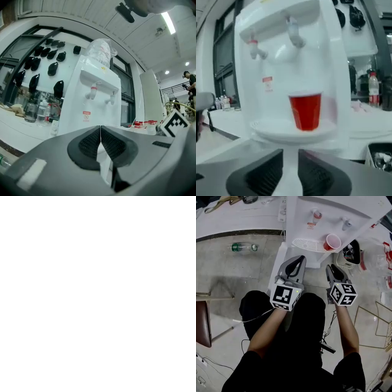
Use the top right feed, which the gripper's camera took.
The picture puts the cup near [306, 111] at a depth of 15.9 centimetres.
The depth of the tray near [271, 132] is 19.7 centimetres.
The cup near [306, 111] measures 5.0 centimetres across.
